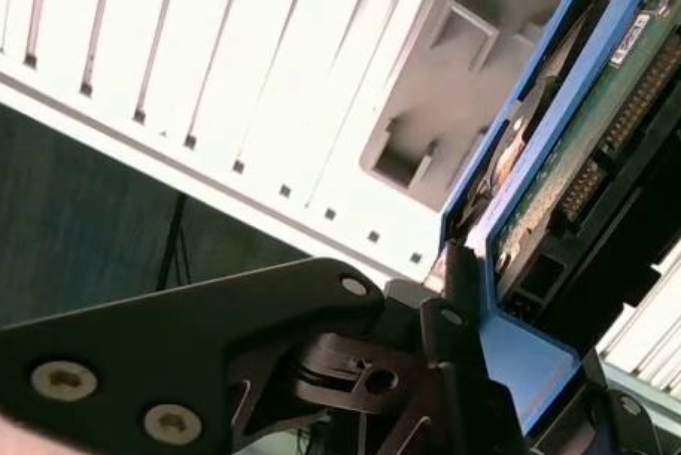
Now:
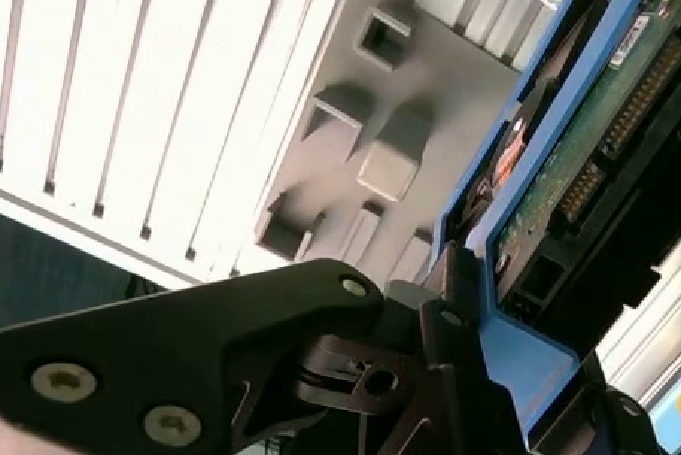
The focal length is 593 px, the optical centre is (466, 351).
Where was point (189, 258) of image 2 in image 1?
[284, 195]
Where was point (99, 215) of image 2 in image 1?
[189, 146]
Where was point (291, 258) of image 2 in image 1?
[405, 187]
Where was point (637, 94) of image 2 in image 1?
moved
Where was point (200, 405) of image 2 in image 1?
on the gripper
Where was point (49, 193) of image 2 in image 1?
[138, 120]
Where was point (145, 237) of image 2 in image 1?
[237, 171]
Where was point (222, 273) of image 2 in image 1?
[318, 211]
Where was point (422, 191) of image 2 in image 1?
hidden
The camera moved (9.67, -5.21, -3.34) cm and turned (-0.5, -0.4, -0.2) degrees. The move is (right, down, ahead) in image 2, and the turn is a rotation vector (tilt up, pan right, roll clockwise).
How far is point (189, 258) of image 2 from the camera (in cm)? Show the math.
Same point in image 1: (284, 195)
Lens distortion: small
Corrected for the turn = (284, 195) rotated by (0.5, 0.4, 0.2) degrees = (289, 189)
Shift in x = 289 - 189 = 100 px
Pixels from centre = 289 - 466 = -177 px
Depth = (focal length * move right - pixels from centre * move ahead) / shift = (593 * 9.67 - (-177) * (-3.34)) / 100 = (5734.31 - 591.18) / 100 = 5143.13 / 100 = 51.4 cm
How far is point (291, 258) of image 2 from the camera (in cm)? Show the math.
Same point in image 1: (405, 187)
Lens distortion: small
Corrected for the turn = (405, 187) rotated by (0.5, 0.4, 0.2) degrees = (410, 181)
Shift in x = 410 - 291 = 119 px
Pixels from centre = 410 - 466 = -56 px
Depth = (focal length * move right - pixels from centre * move ahead) / shift = (593 * 9.67 - (-56) * (-3.34)) / 119 = (5734.31 - 187.04) / 119 = 5547.27 / 119 = 46.6 cm
